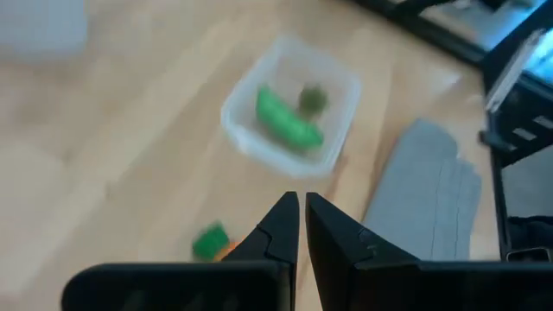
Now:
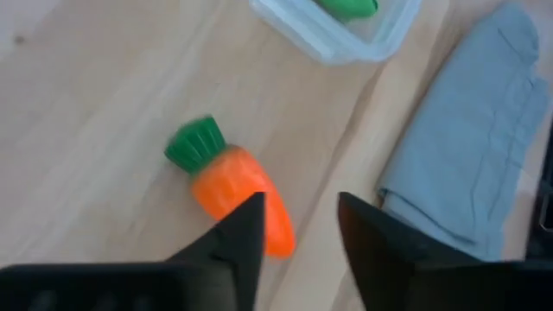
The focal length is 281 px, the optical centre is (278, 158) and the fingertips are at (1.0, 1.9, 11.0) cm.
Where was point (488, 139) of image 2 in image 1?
[435, 213]
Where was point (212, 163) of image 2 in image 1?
[221, 253]
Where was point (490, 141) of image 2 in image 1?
[436, 214]
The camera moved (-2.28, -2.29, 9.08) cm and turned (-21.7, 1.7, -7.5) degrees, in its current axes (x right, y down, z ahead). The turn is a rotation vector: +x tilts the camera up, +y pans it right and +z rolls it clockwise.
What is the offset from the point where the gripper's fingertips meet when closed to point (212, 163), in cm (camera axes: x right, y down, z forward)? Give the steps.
Match in image 1: (221, 253)
Lens distortion: small
Without the rotation = (221, 253) rotated by (21.7, -1.7, 7.5) degrees = (210, 135)
Parallax in y = 135 − 163 = -28 px
Pixels from centre = 135 − 158 = -23 px
Depth = (focal length × move down − pixels from centre × move ahead) ÷ parallax = (281 × (-2.29) − (-23) × 9.08) ÷ (-28) = (-643.49 − (-208.84)) ÷ (-28) = -434.65 ÷ (-28) = 15.5 cm
Right of the camera = (x − centre x) × depth ÷ focal length = (212 − 278) × 15.5 ÷ 281 = -3.6 cm
Down from the camera = (y − centre y) × depth ÷ focal length = (163 − 158) × 15.5 ÷ 281 = 0.3 cm
From the fingertips = (right, down, depth) − fingertips = (-3.6, 0.3, 15.5) − (1.0, 1.9, 11.0) = (-4.6, -1.6, 4.5) cm
Between the fingers? no
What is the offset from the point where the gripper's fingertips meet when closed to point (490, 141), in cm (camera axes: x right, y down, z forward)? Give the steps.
Match in image 1: (436, 214)
Lens distortion: small
Without the rotation = (436, 214) rotated by (21.7, -1.7, 7.5) degrees = (421, 126)
Parallax in x = 421 − 490 = -69 px
Pixels from centre = 421 − 278 = 143 px
Depth = (focal length × move right − pixels from centre × move ahead) ÷ parallax = (281 × (-2.28) − 143 × 9.08) ÷ (-69) = (-640.68 − 1298.44) ÷ (-69) = -1939.12 ÷ (-69) = 28.1 cm
Right of the camera ≈ 21.5 cm
Down from the camera ≈ -1.7 cm
From the fingertips = (right, down, depth) − fingertips = (21.5, -1.7, 28.1) − (1.0, 1.9, 11.0) = (20.5, -3.6, 17.1) cm
Between the fingers? no
